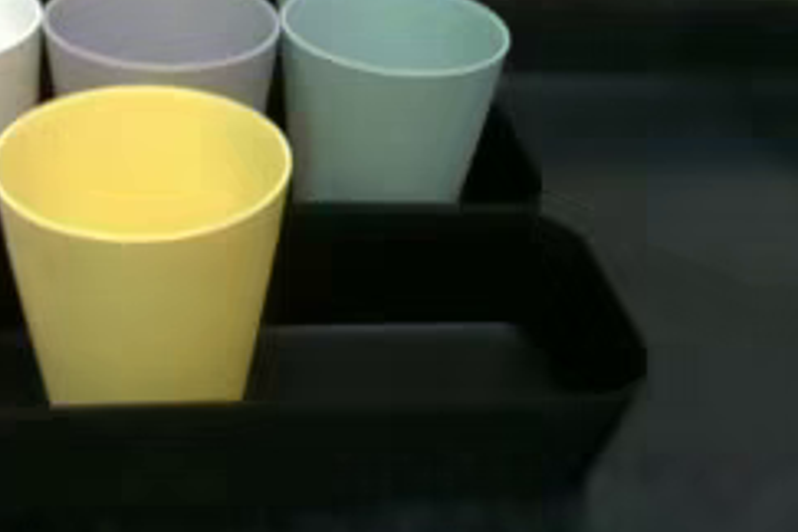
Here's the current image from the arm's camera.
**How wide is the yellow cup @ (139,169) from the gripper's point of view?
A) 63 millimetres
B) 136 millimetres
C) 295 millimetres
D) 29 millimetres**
A

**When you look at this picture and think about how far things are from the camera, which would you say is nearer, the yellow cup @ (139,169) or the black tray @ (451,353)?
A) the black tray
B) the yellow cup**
B

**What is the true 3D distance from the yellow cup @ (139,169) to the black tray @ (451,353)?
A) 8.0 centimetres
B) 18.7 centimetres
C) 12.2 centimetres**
C

